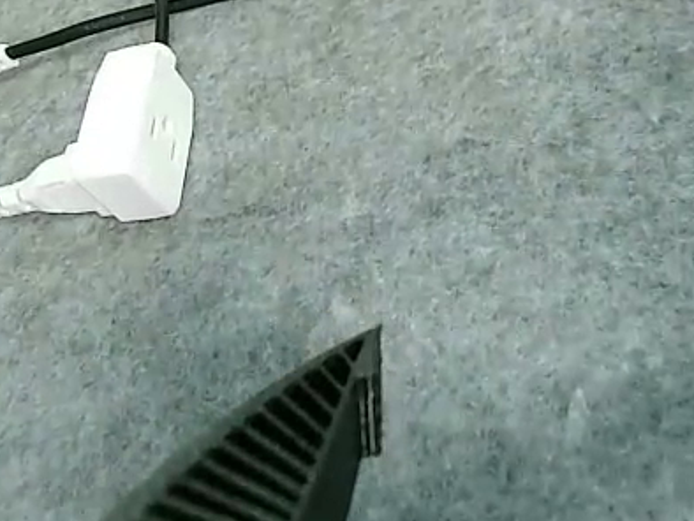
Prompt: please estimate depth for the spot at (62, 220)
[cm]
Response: In camera coordinates, the spot at (62, 220) has a depth of 26.0 cm.

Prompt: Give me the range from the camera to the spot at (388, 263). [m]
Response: The depth of the spot at (388, 263) is 0.202 m.

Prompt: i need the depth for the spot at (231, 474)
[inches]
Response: The camera is separated from the spot at (231, 474) by 3.9 in.

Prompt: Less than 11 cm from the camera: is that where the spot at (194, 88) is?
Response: no

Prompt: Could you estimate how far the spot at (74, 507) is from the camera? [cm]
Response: The spot at (74, 507) has a depth from the camera of 20.9 cm.

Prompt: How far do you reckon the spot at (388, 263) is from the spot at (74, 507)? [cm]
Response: The distance of the spot at (388, 263) from the spot at (74, 507) is about 9.9 cm.

